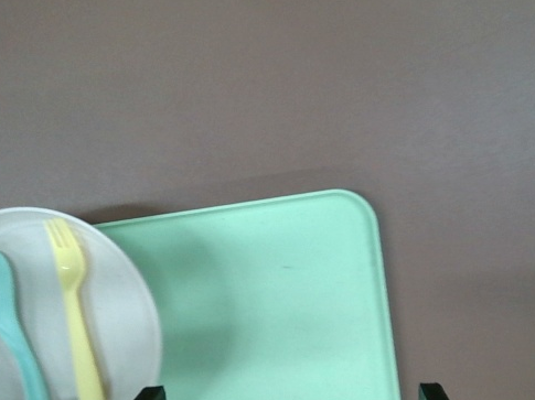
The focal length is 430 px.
Question: Suppose the picture is rotated 270 degrees counterclockwise. Is the plate seen at 116,299 then in the bottom or top half?
Answer: top

Question: If this image were projected onto a see-through screen, is the plate seen at 116,299 on the right or left for viewers behind the screen?
Answer: right

